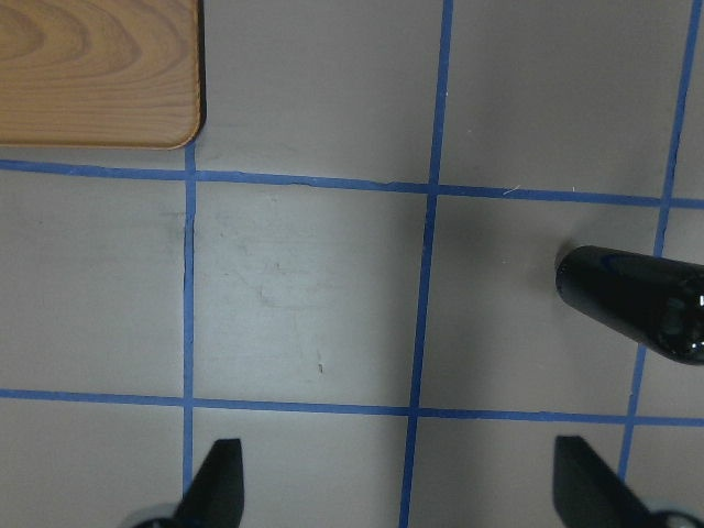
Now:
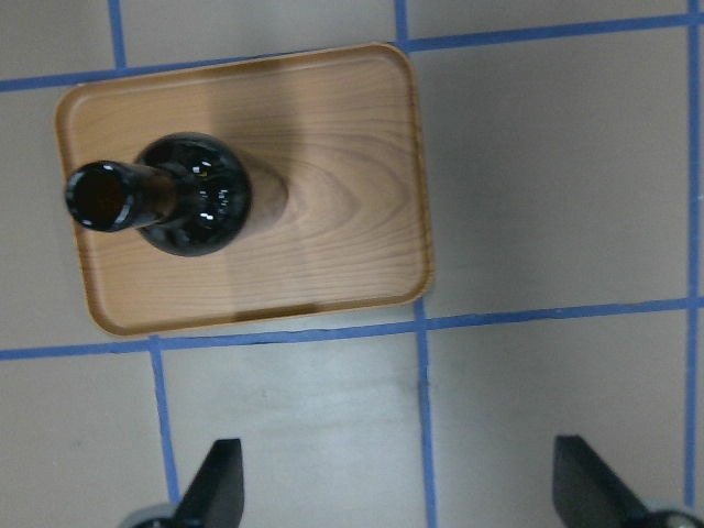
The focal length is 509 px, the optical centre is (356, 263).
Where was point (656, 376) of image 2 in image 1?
[396, 250]
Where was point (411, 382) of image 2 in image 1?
[177, 227]
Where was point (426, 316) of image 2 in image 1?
[195, 167]
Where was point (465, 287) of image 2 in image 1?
[233, 145]
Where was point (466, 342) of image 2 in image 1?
[230, 197]
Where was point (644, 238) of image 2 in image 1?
[395, 121]
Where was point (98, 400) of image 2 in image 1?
out of view
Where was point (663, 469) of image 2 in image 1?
[397, 335]
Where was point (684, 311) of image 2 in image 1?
[425, 194]
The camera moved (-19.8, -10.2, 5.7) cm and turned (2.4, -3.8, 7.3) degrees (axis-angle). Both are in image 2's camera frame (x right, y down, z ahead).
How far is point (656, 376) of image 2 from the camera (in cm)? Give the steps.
Match in image 1: (396, 250)
Lens distortion: small
With the camera's turn undone = (396, 250) rotated by (-2.4, 3.8, -7.3) degrees = (429, 264)
Parallax in x = 429 − 656 = -227 px
Pixels from centre = 429 − 356 = 73 px
Depth = (focal length × move right − pixels from centre × move ahead) ÷ parallax = (509 × (-19.8) − 73 × 5.7) ÷ (-227) = (-10078.2 − 416.1) ÷ (-227) = -10494.3 ÷ (-227) = 46.2 cm
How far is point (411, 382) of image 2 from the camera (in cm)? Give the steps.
Match in image 1: (177, 227)
Lens distortion: small
With the camera's turn undone = (177, 227) rotated by (-2.4, 3.8, -7.3) degrees = (213, 269)
Parallax in x = 213 − 411 = -198 px
Pixels from centre = 213 − 356 = -143 px
Depth = (focal length × move right − pixels from centre × move ahead) ÷ parallax = (509 × (-19.8) − (-143) × 5.7) ÷ (-198) = (-10078.2 − (-815.1)) ÷ (-198) = -9263.1 ÷ (-198) = 46.8 cm
